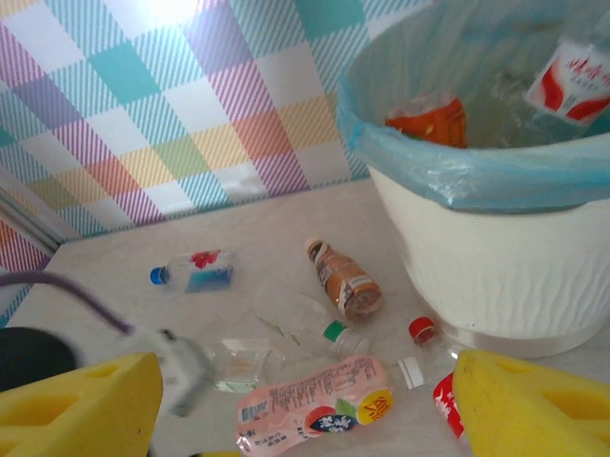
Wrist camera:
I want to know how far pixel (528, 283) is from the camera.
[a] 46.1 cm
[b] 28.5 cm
b
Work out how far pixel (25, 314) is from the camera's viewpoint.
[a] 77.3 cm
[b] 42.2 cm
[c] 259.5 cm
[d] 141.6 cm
a
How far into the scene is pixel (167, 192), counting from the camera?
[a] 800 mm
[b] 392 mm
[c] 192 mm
a
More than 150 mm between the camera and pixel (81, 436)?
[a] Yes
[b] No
b
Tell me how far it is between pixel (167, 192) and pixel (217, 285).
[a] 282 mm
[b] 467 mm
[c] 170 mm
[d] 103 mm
a
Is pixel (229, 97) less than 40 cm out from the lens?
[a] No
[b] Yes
a
